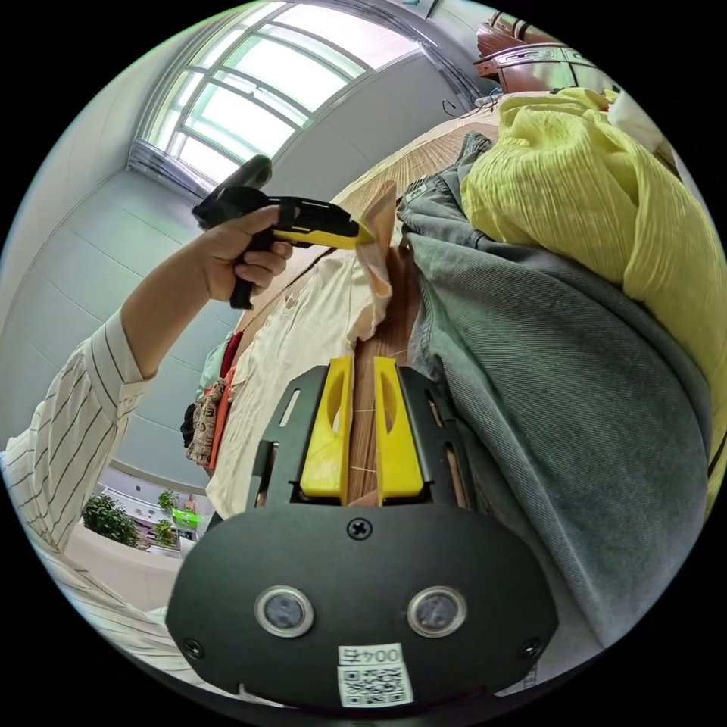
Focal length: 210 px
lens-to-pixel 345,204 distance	813 millimeters
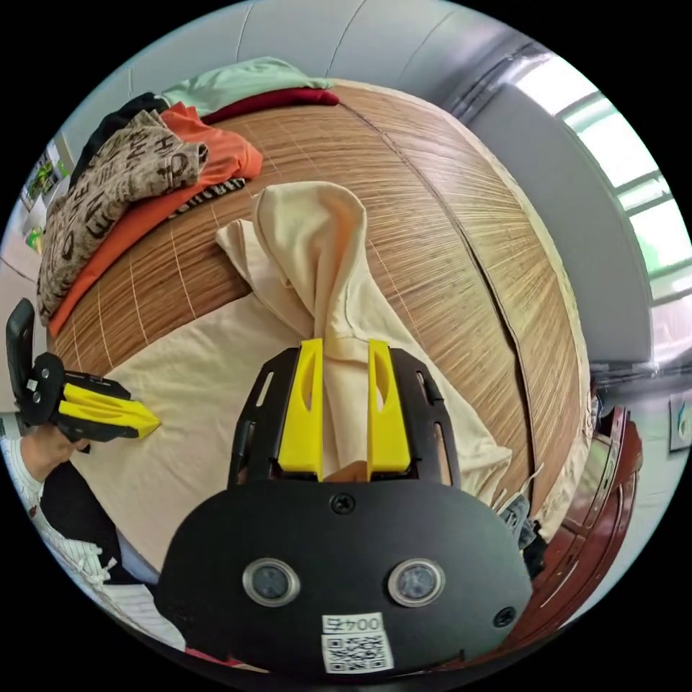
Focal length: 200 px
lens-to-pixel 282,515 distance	41 millimeters
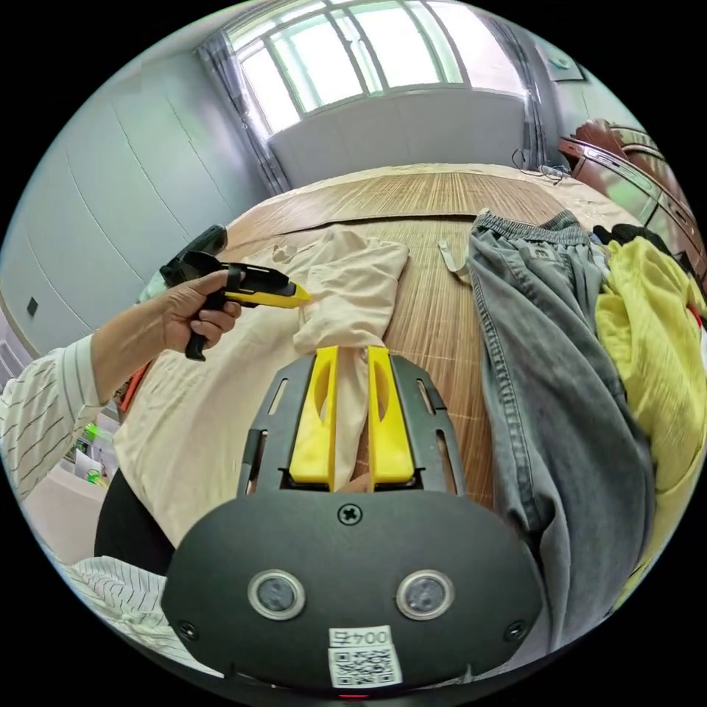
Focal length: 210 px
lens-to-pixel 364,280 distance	285 millimeters
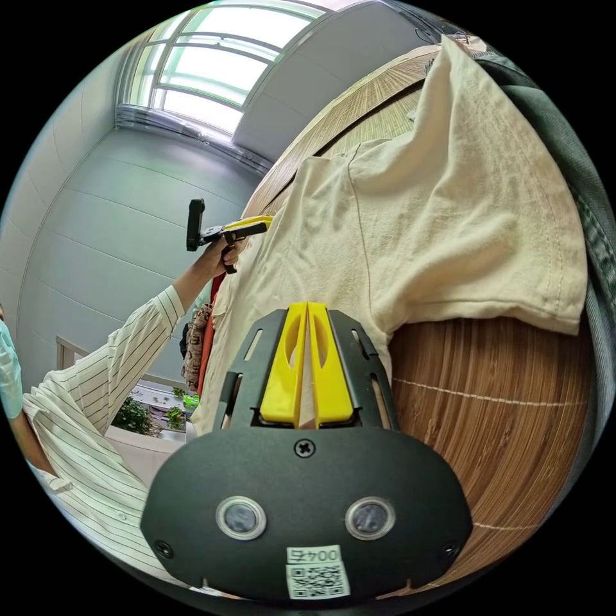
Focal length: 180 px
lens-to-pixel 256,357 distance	80 millimeters
